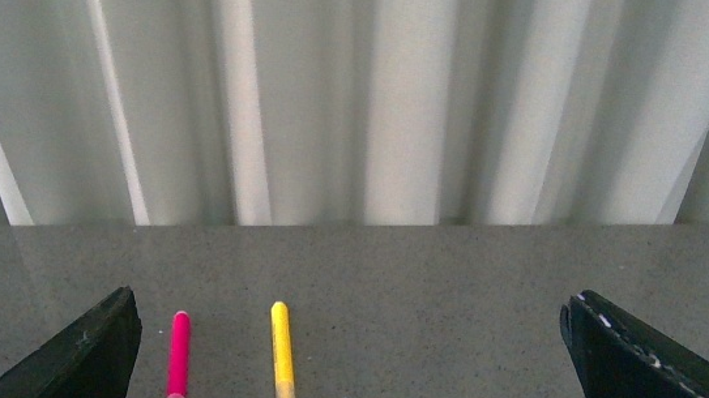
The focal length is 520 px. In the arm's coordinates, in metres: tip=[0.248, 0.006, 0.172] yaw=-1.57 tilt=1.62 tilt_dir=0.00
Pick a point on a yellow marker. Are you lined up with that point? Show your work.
Yellow marker: at (283, 366)
Where the gripper would land, going straight down: below the picture
Offset right in the picture ≈ -0.031 m
Offset up in the picture ≈ 0.245 m
Picture right, in the arm's axes = (cos(yaw), sin(yaw)) = (cos(-1.57), sin(-1.57)) = (0.001, -1.000)
Picture up, in the arm's axes = (-sin(yaw), cos(yaw)) = (1.000, 0.001)
Move = offset right · picture right + offset up · picture up = -0.031 · (0.001, -1.000) + 0.245 · (1.000, 0.001) = (0.245, 0.031) m
Target = tip + move = (0.248, 0.006) + (0.245, 0.031) = (0.493, 0.037) m
Distance to move = √(0.245² + 0.031²) = 0.247 m
Lined up (within 0.02 m)? 0.247 ≥ 0.02, so no
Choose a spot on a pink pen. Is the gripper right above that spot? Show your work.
Pink pen: at (178, 372)
Where the gripper would land, going straight down: below the picture
Offset right in the picture ≈ -0.119 m
Offset up in the picture ≈ 0.236 m
Picture right, in the arm's axes = (cos(yaw), sin(yaw)) = (cos(-1.57), sin(-1.57)) = (0.001, -1.000)
Picture up, in the arm's axes = (-sin(yaw), cos(yaw)) = (1.000, 0.001)
Move = offset right · picture right + offset up · picture up = -0.119 · (0.001, -1.000) + 0.236 · (1.000, 0.001) = (0.236, 0.119) m
Target = tip + move = (0.248, 0.006) + (0.236, 0.119) = (0.484, 0.125) m
Distance to move = √(0.236² + 0.119²) = 0.264 m
Lined up (within 0.02 m)? 0.264 ≥ 0.02, so no
